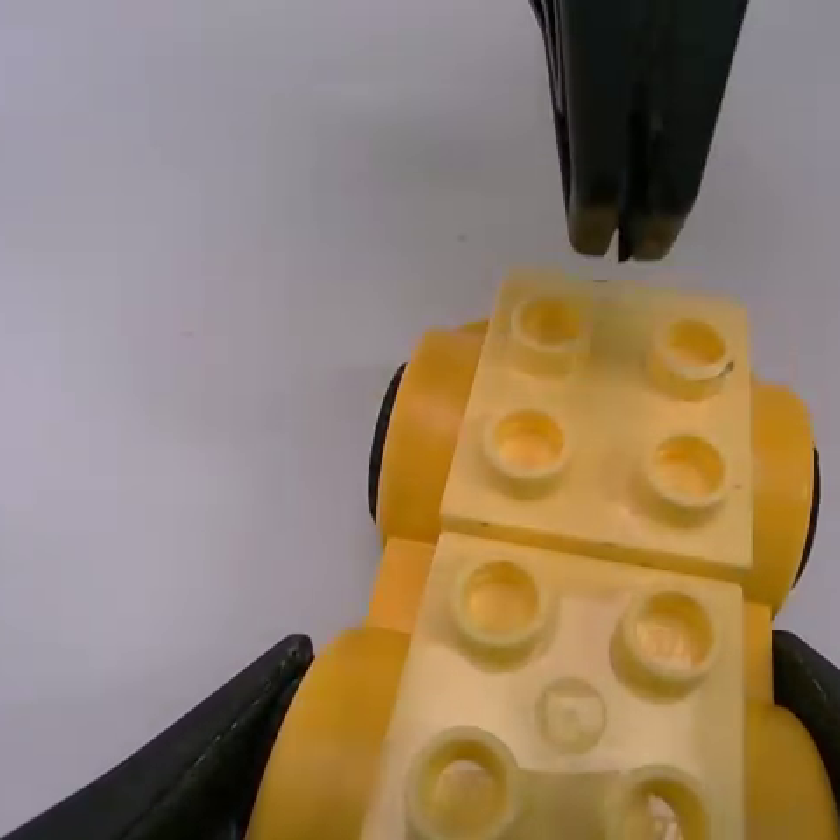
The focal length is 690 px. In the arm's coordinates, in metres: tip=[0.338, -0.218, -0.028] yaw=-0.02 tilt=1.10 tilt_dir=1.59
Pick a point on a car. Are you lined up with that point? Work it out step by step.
Car: pixel (599, 553)
Spot straight below the gripper: (527, 674)
Offset right in the picture ≈ 0.010 m
Offset up in the picture ≈ 0.002 m
Picture right, in the arm's axes = (cos(yaw), sin(yaw)) = (cos(-0.02), sin(-0.02)) = (1.000, -0.020)
Picture up, in the arm's axes = (-sin(yaw), cos(yaw)) = (0.020, 1.000)
Move = offset right × picture right + offset up × picture up = 0.010 × (1.000, -0.020) + 0.002 × (0.020, 1.000) = (0.010, 0.002) m
Target = tip + move = (0.338, -0.218) + (0.010, 0.002) = (0.348, -0.216) m
Length of the move = √(0.010² + 0.002²) = 0.010 m
Lined up (within 0.02 m)? 0.010 < 0.02, so yes
